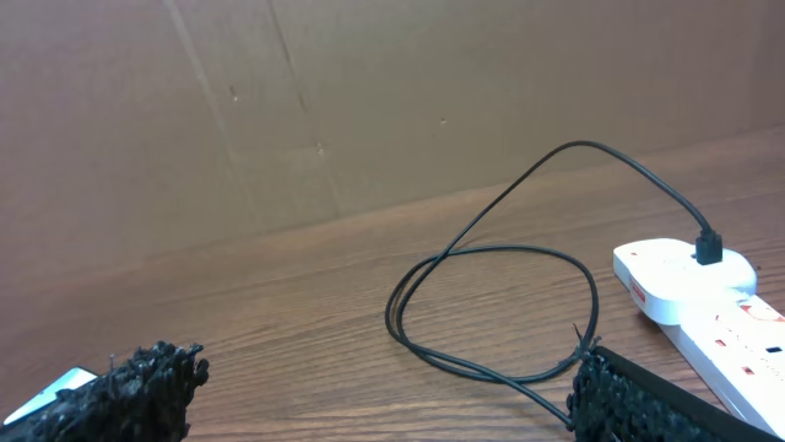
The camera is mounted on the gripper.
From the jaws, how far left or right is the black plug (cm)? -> right by 21.2
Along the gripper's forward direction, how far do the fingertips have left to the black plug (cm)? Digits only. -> 16.2
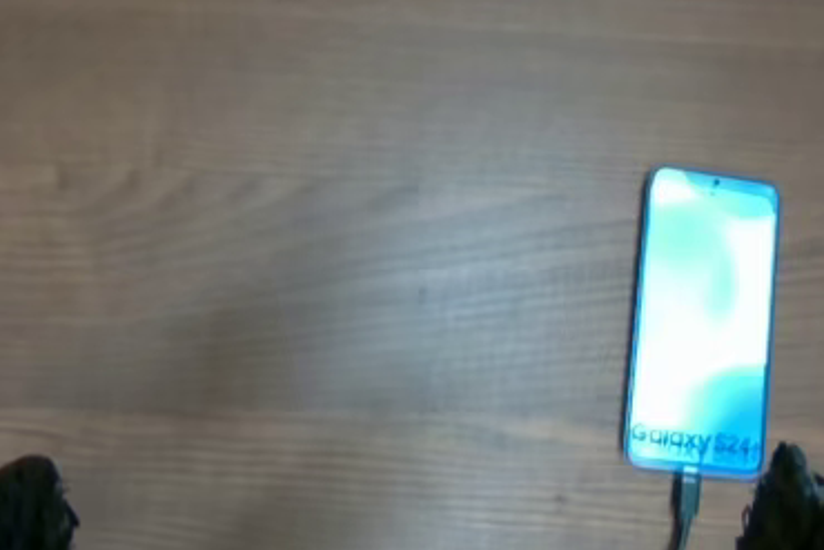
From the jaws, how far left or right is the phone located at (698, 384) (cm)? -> right by 14.7
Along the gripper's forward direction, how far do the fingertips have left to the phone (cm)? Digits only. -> 24.1
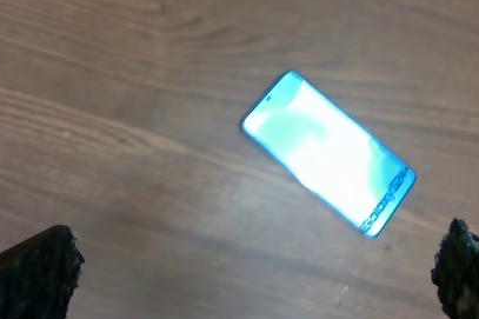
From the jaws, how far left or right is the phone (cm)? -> right by 6.9
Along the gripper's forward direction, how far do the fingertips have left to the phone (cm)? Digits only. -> 22.3
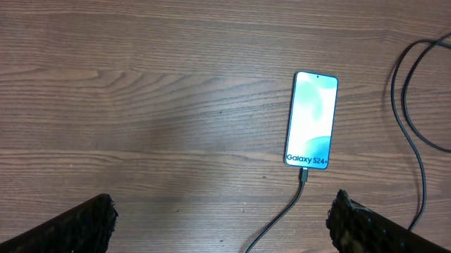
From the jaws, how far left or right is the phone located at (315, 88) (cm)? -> right by 14.9
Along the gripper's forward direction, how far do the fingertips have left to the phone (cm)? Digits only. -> 30.2
